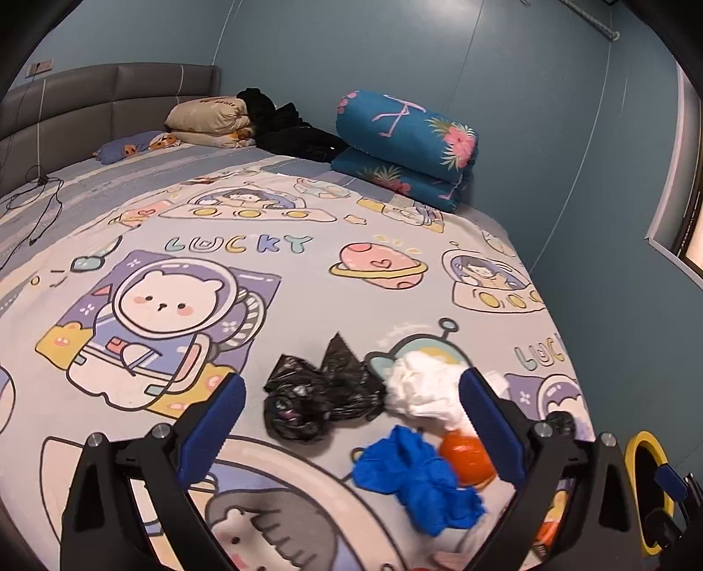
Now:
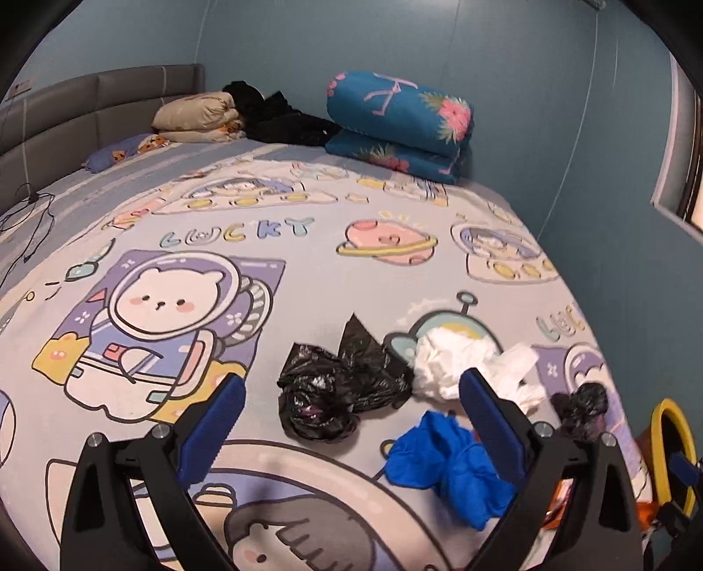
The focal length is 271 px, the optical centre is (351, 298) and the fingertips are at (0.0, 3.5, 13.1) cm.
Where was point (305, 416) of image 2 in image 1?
[285, 418]
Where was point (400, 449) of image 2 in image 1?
[368, 456]
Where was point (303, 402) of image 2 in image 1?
[284, 406]
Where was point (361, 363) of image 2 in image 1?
[341, 377]
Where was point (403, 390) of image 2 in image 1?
[376, 404]
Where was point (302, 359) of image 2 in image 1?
[287, 368]
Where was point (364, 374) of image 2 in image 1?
[342, 387]
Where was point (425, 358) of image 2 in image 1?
[399, 377]
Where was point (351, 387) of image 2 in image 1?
[328, 397]
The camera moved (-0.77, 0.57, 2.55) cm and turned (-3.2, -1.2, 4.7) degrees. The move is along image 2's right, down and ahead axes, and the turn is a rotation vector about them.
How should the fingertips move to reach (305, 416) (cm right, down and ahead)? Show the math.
Same point in image 1: (285, 418)
Lens distortion: too large to triangulate
Depth by eye ≈ 15.6 cm
Right of the camera ≈ -2.9 cm
Down from the camera ≈ 7.4 cm
Offset = (right, down, depth) − fingertips = (-2.9, 7.4, 15.6) − (0.0, 3.5, 13.1) = (-2.9, 3.9, 2.5) cm
Between the fingers? no
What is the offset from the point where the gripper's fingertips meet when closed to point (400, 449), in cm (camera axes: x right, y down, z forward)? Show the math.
Same point in image 1: (368, 456)
Lens distortion: too large to triangulate
Depth by eye ≈ 17.0 cm
Right of the camera ≈ 3.5 cm
Down from the camera ≈ 10.8 cm
Offset = (right, down, depth) − fingertips = (3.5, 10.8, 17.0) − (0.0, 3.5, 13.1) = (3.5, 7.3, 3.9) cm
Between the fingers? no
